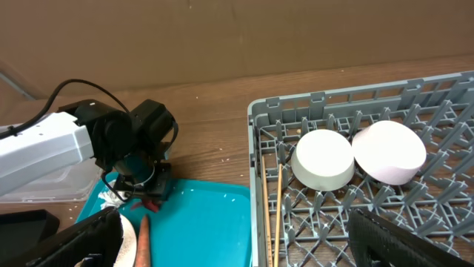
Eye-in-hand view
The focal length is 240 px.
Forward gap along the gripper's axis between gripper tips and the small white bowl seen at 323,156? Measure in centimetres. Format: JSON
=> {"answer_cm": 30.1}
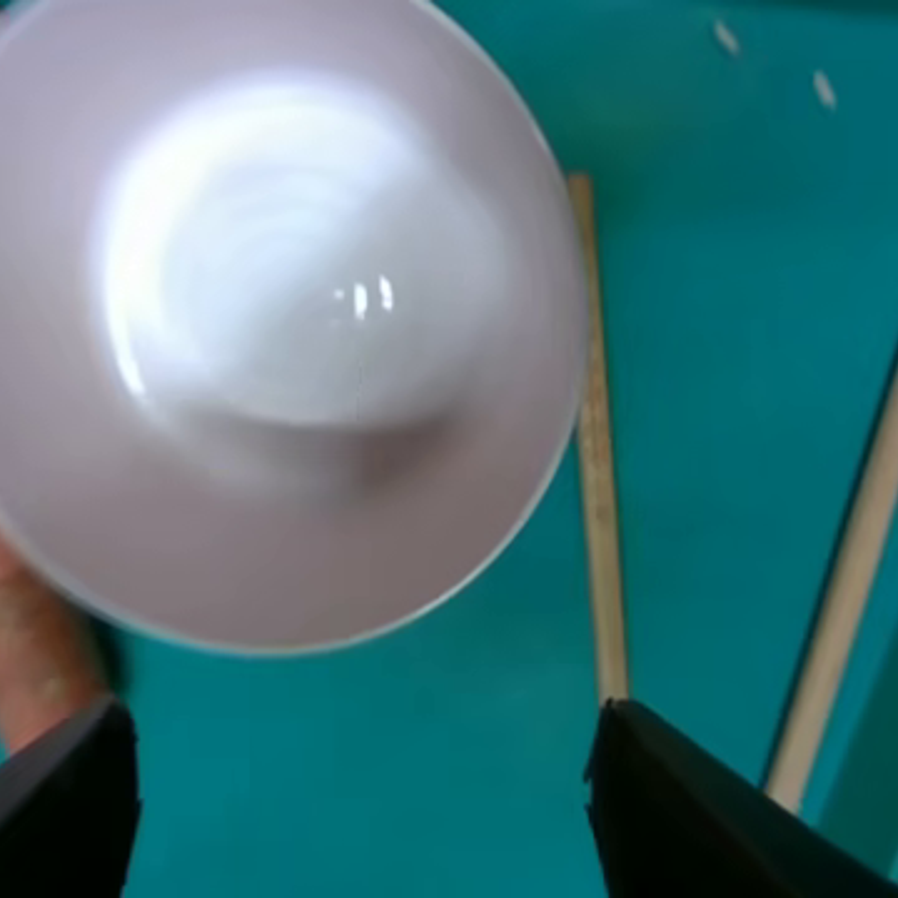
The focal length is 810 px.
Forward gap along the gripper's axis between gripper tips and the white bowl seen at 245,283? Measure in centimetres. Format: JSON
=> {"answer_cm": 10.5}
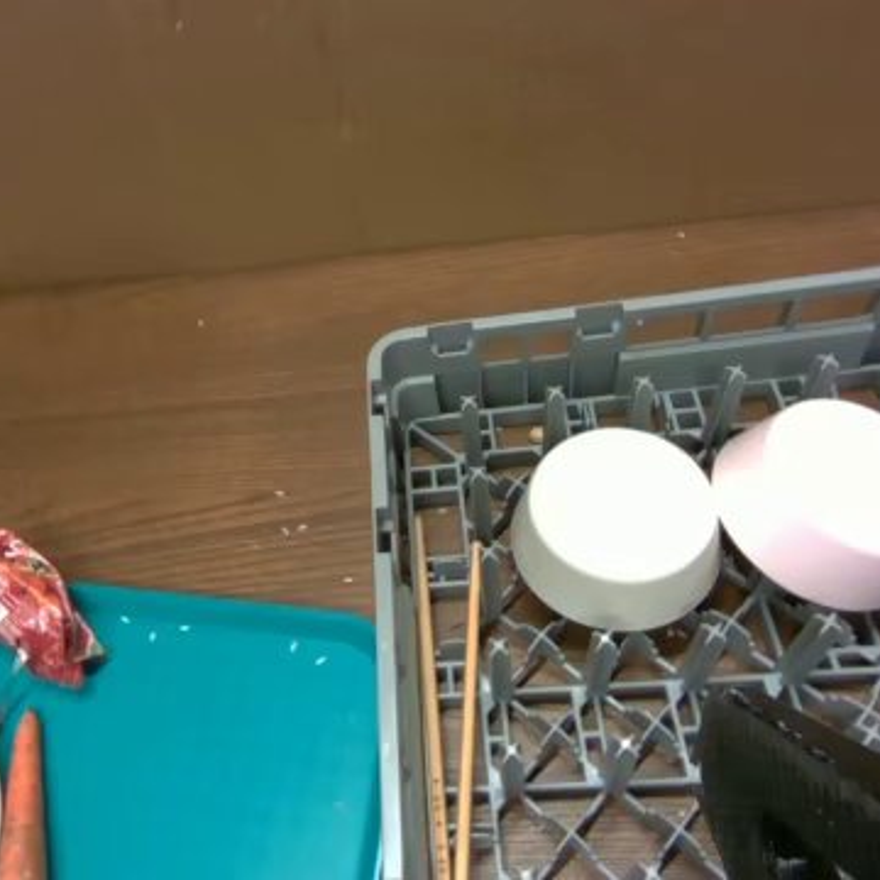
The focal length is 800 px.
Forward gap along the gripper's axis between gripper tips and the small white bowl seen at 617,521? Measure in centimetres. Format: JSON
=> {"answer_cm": 29.8}
